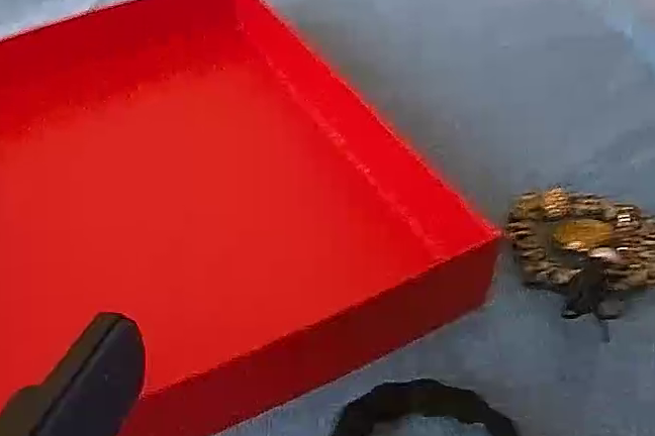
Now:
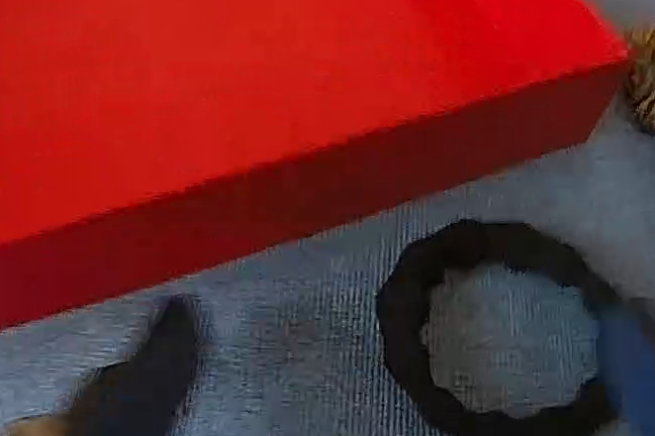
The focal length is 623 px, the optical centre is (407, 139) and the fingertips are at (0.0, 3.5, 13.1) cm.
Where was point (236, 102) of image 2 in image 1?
[199, 310]
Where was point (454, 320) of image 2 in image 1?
out of view
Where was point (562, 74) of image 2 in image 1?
[454, 256]
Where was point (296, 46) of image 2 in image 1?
[241, 257]
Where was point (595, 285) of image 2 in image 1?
[496, 418]
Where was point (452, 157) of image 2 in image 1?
[364, 337]
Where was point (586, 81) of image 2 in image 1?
[476, 257]
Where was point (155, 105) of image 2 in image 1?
[135, 317]
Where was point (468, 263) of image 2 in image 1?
[392, 415]
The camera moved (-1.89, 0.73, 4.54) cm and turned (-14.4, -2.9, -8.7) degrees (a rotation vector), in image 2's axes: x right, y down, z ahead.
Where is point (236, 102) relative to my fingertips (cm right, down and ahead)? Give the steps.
Match in image 1: (199, 310)
Lens distortion: too large to triangulate
Estimated depth ≈ 16.9 cm
Right of the camera ≈ -4.8 cm
Down from the camera ≈ -1.0 cm
From the fingertips = (right, down, depth) − fingertips = (-4.8, -1.0, 16.9) − (0.0, 3.5, 13.1) = (-4.8, -4.5, 3.8) cm
Would the fingertips close on that exact spot? no
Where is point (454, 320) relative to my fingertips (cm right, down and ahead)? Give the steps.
Match in image 1: out of view, so can't triangulate
Estimated depth ≈ 13.9 cm
Right of the camera ≈ 1.1 cm
Down from the camera ≈ 4.2 cm
From the fingertips = (right, down, depth) − fingertips = (1.1, 4.2, 13.9) − (0.0, 3.5, 13.1) = (1.1, 0.7, 0.8) cm
Would the fingertips close on that exact spot? maybe
